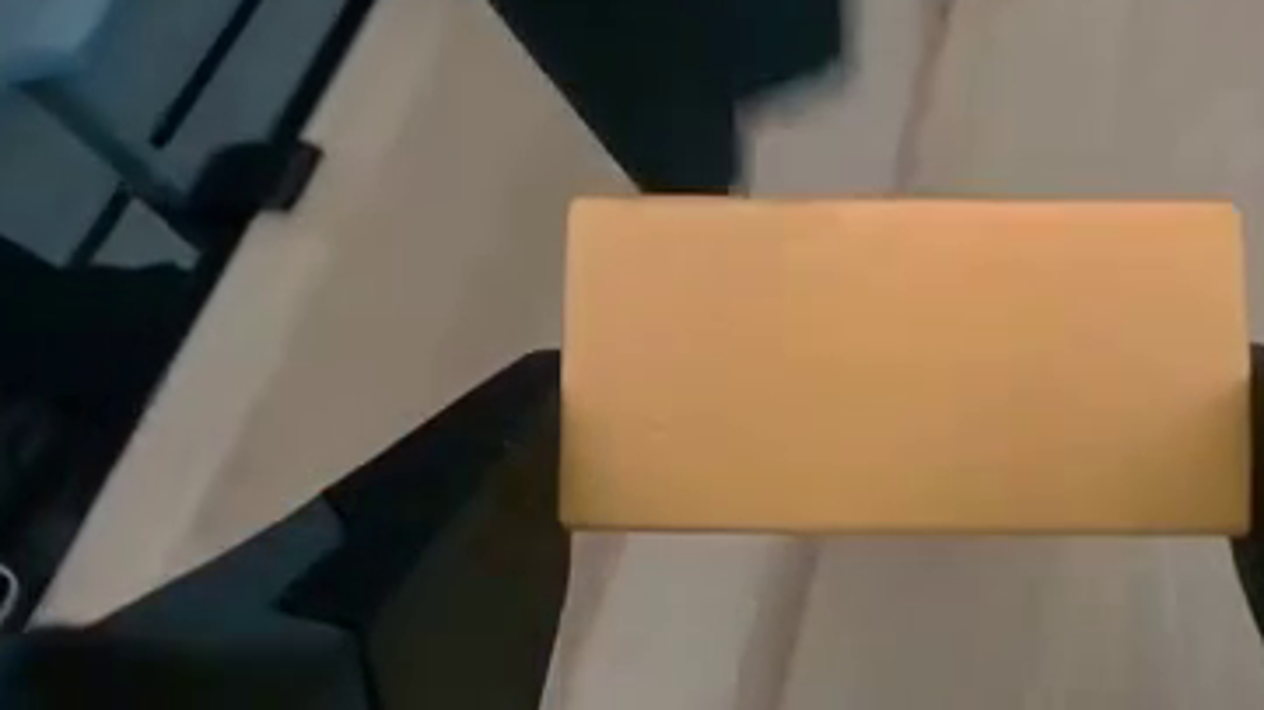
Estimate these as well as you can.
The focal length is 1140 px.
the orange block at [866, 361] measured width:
2.8 centimetres
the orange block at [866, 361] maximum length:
5.8 centimetres
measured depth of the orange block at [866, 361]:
9.6 centimetres
